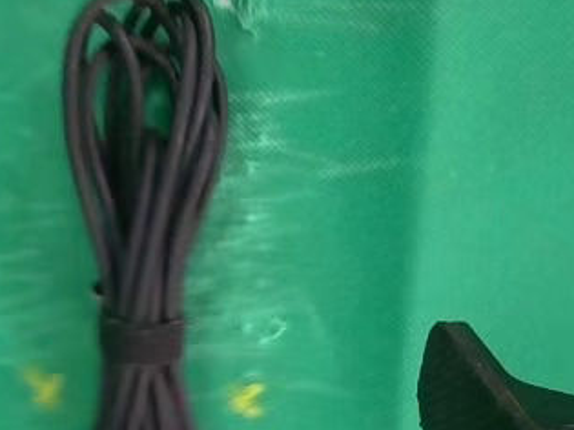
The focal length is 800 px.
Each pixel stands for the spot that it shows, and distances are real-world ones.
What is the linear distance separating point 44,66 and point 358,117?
0.088m

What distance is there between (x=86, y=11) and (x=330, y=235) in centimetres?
9.2

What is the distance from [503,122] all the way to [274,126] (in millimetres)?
61

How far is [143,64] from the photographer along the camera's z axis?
22.1 cm

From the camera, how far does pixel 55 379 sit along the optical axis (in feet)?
0.774

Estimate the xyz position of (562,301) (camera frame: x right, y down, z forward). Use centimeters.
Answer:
(7.6, 2.5, 24.2)

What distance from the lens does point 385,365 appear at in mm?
243

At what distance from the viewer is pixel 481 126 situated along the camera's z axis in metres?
0.232

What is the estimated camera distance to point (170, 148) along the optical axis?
218mm

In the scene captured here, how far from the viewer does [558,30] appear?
231 millimetres

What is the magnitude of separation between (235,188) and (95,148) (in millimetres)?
41

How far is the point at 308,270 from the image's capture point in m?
0.235

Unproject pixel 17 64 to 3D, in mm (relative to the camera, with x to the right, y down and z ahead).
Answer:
(-76, -43, 219)

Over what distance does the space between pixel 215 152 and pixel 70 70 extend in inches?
1.81

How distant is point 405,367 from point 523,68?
8.9cm

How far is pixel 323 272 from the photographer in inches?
9.26

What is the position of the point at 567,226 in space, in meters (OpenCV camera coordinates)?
(0.076, 0.004, 0.239)

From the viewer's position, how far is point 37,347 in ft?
0.765
